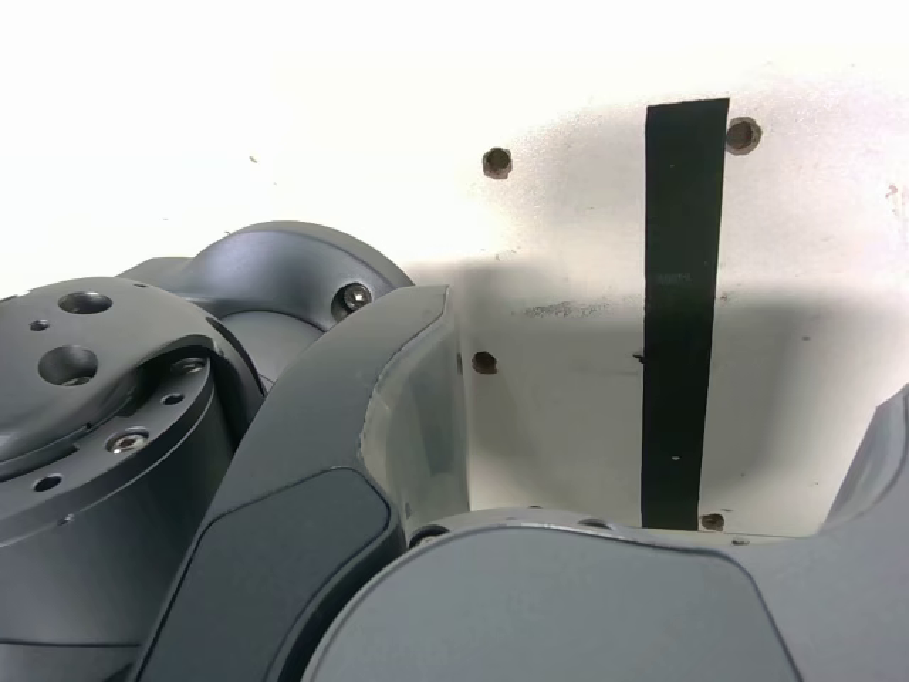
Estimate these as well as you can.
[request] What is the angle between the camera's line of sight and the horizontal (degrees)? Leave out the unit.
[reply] 59
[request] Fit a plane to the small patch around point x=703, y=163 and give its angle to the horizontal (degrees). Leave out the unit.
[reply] 0
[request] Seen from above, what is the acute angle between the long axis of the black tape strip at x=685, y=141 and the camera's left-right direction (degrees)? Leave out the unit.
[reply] 82
